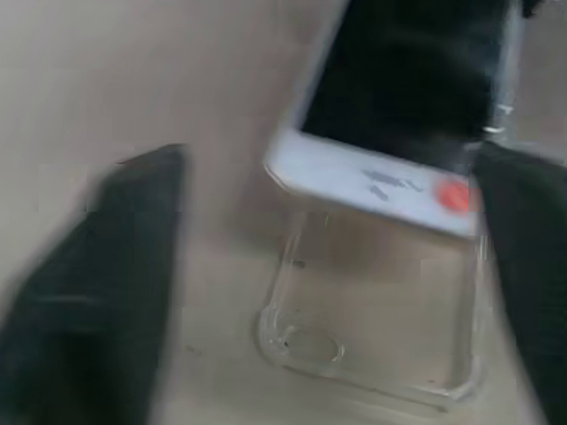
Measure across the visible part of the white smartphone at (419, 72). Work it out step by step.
True span: about 5.6 cm
Opposite edges: (318, 48), (507, 94)
Span in the image = sqrt((507 - 318)^2 + (94 - 48)^2) = 195 px
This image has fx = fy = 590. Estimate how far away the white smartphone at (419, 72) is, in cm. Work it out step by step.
Distance = focal length * true span / span in the image = 590 * 5.6 / 195 = 16.9 cm
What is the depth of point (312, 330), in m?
0.15
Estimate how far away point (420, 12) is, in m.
0.18
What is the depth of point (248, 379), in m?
0.15
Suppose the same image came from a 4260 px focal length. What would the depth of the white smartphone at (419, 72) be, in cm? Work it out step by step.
Distance = focal length * true span / span in the image = 4260 * 5.6 / 195 = 122.3 cm
